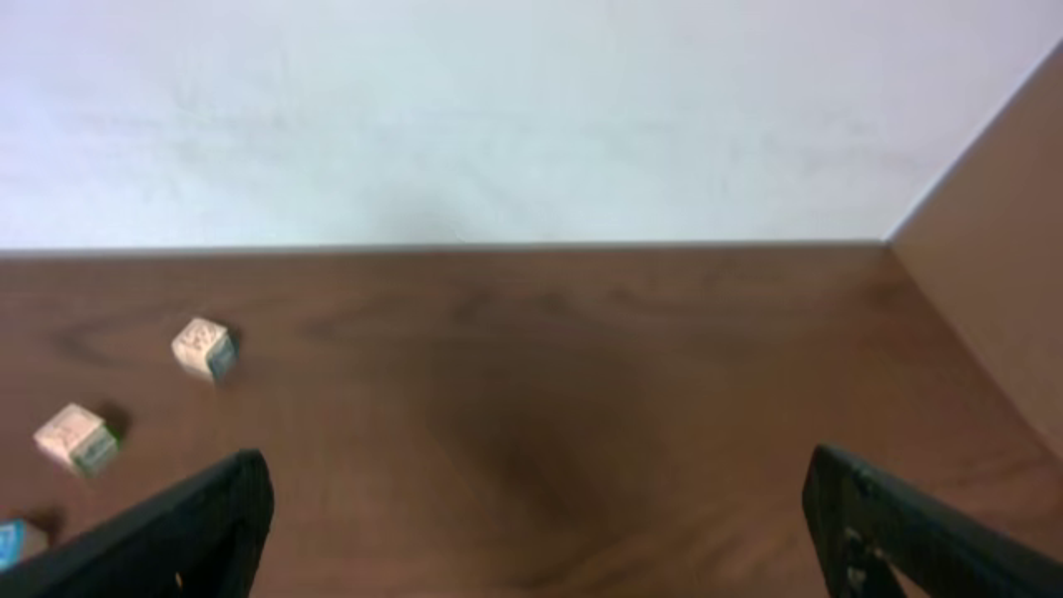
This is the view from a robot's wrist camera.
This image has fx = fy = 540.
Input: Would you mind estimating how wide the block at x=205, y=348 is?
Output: Probably around 1.9 inches.
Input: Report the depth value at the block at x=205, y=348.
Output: 16.8 inches, roughly.
